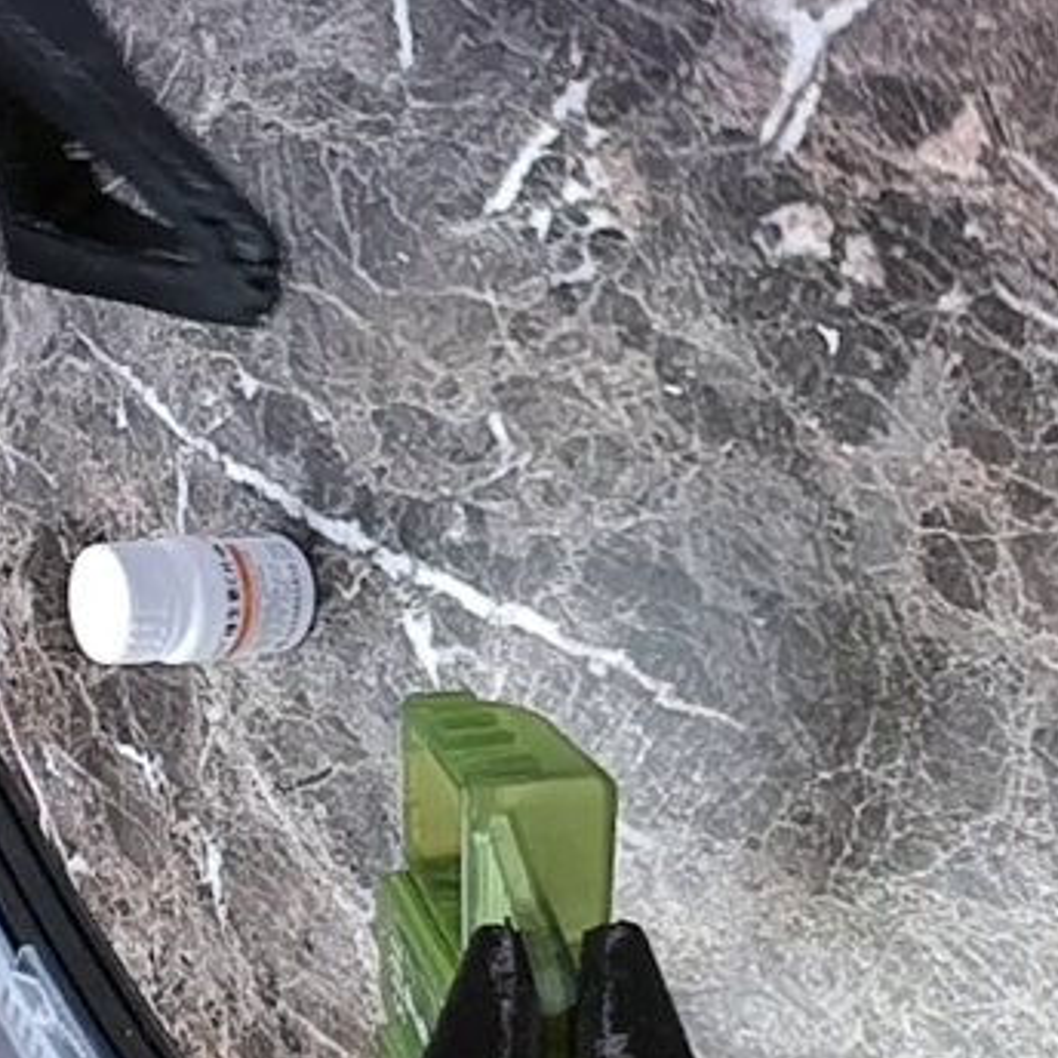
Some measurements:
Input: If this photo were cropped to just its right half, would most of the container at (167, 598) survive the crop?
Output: no
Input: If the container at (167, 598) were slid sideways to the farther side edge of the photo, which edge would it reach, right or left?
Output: right
